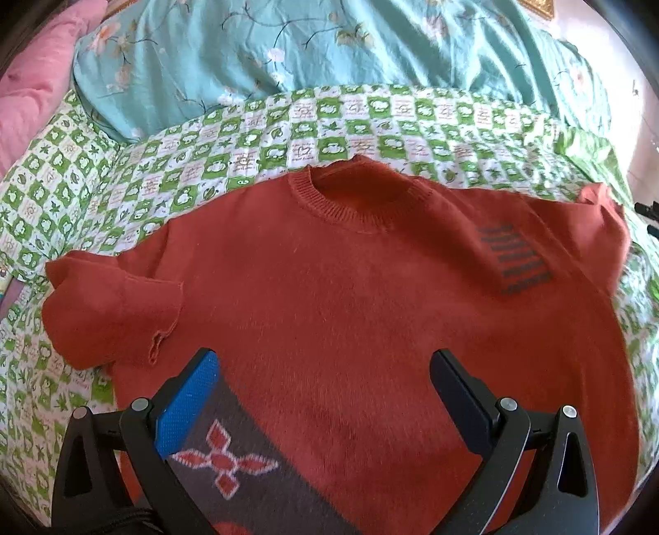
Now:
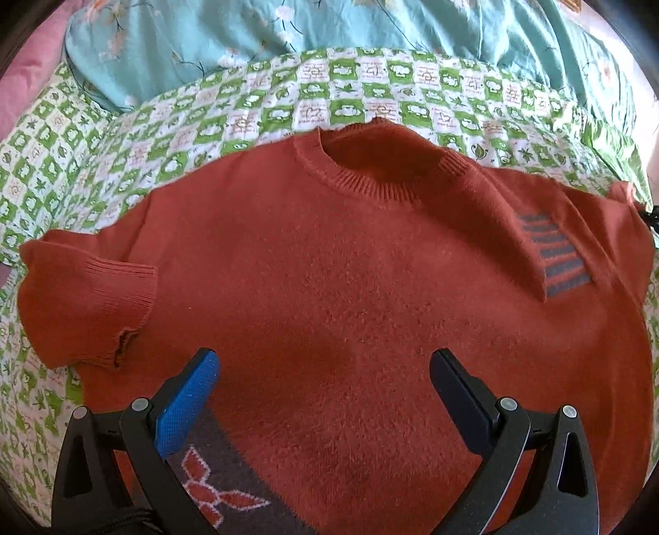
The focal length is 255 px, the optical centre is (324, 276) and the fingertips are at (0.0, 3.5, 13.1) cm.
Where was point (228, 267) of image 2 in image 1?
[240, 283]
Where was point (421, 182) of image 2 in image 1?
[393, 208]
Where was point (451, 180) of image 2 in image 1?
[417, 205]
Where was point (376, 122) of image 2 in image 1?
[356, 160]
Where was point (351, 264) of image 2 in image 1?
[339, 278]
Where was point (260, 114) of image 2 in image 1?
[258, 152]
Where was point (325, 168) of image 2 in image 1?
[315, 201]
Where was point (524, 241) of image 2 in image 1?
[482, 250]
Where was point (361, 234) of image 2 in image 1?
[346, 254]
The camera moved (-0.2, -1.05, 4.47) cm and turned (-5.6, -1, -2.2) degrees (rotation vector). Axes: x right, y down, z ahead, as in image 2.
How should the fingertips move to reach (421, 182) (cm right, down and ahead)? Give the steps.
Match in image 1: (393, 208)
Lens distortion: too large to triangulate
Depth by eye ≈ 18.4 cm
Right of the camera ≈ 7.8 cm
Down from the camera ≈ -7.5 cm
Offset = (right, down, depth) - fingertips = (7.8, -7.5, 18.4) - (0.0, 3.5, 13.1) = (7.8, -11.0, 5.3) cm
Would closing now pinch that exact spot? no
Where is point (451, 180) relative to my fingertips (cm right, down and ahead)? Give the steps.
Match in image 1: (417, 205)
Lens distortion: too large to triangulate
Depth by eye ≈ 17.2 cm
Right of the camera ≈ 10.0 cm
Down from the camera ≈ -7.5 cm
Offset = (right, down, depth) - fingertips = (10.0, -7.5, 17.2) - (0.0, 3.5, 13.1) = (10.0, -11.0, 4.1) cm
Would closing now pinch that exact spot? no
